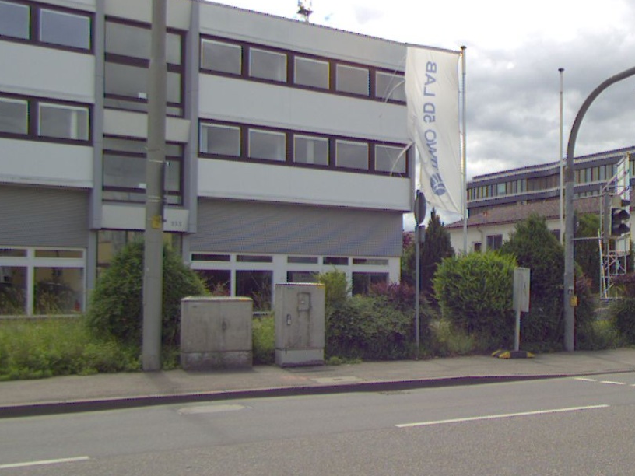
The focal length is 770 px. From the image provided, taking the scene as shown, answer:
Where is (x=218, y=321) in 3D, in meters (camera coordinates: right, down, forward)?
(-1.59, 1.32, 12.94)

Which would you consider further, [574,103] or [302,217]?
[302,217]

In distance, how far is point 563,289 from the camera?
628 inches

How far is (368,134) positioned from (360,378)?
89.3 ft

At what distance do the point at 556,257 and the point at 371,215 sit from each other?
22.2 meters

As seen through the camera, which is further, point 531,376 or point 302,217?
point 302,217

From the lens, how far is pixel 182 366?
1222 cm

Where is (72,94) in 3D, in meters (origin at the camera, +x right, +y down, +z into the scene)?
(-9.41, -5.38, 32.02)

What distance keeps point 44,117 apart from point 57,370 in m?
28.3

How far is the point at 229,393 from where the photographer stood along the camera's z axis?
1049cm

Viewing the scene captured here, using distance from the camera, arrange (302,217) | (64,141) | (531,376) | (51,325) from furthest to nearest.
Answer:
(302,217), (64,141), (51,325), (531,376)

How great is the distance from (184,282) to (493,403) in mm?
6565

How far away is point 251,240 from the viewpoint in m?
35.8

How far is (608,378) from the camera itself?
11475 mm

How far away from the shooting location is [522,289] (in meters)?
14.7

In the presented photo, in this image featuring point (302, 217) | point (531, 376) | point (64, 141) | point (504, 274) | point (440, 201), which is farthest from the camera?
point (302, 217)

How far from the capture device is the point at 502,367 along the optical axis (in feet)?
41.0

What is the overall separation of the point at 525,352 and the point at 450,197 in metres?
5.46

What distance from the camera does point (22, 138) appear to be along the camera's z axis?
3105cm

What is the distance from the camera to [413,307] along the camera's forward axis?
48.2ft

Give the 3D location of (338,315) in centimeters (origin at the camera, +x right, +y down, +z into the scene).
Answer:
(42, 138, 1431)

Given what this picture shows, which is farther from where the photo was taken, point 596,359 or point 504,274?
point 504,274

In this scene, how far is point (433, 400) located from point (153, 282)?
17.4 ft
